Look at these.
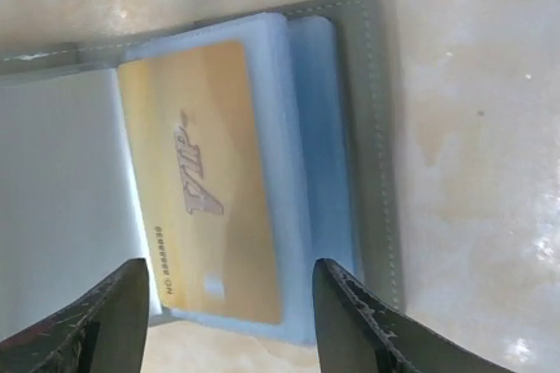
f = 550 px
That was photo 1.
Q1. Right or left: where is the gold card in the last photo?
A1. left

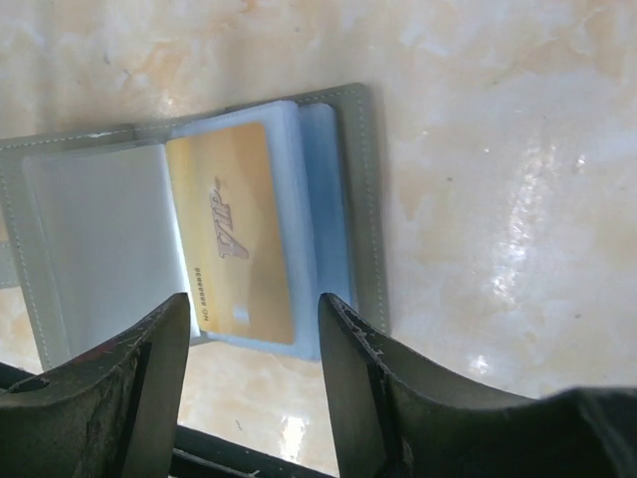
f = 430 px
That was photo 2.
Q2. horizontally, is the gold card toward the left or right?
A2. left

